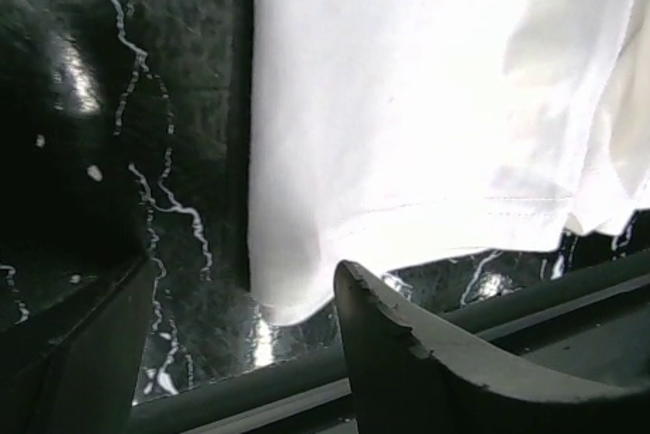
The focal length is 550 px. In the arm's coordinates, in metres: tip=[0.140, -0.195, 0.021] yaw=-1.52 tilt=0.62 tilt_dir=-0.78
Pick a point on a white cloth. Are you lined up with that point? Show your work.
White cloth: pixel (474, 82)
Spot straight below the gripper: (216, 251)
Offset right in the image ≈ 0.087 m
Offset up in the image ≈ 0.043 m
Image right, in the arm's axes = (cos(yaw), sin(yaw)) = (cos(-1.52), sin(-1.52)) = (0.051, -0.999)
Image up, in the arm's axes = (-sin(yaw), cos(yaw)) = (0.999, 0.051)
Move = offset right × image right + offset up × image up = 0.087 × (0.051, -0.999) + 0.043 × (0.999, 0.051) = (0.047, -0.085) m
Target = tip + move = (0.140, -0.195) + (0.047, -0.085) = (0.187, -0.280) m
Distance to move = √(0.047² + (-0.085)²) = 0.097 m
Lined up (within 0.02 m)? 0.097 ≥ 0.02, so no
